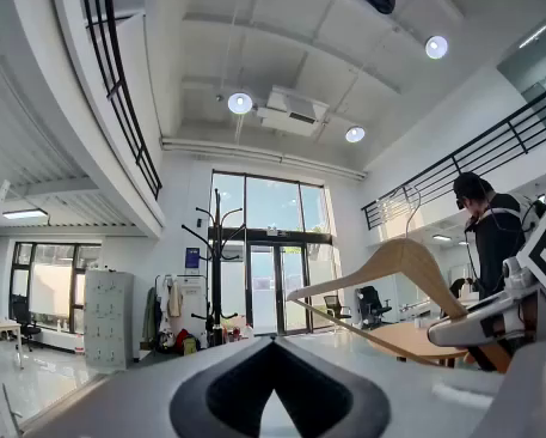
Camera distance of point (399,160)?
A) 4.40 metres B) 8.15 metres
A) 4.40 metres
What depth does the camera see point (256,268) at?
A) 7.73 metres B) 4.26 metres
B) 4.26 metres
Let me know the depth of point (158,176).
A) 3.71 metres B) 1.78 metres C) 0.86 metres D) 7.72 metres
A) 3.71 metres
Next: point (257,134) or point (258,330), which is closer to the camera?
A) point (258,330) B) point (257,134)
A) point (258,330)
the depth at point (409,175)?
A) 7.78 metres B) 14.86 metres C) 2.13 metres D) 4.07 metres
D) 4.07 metres
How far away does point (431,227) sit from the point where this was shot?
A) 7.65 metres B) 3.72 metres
B) 3.72 metres
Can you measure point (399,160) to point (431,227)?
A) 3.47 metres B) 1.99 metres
B) 1.99 metres
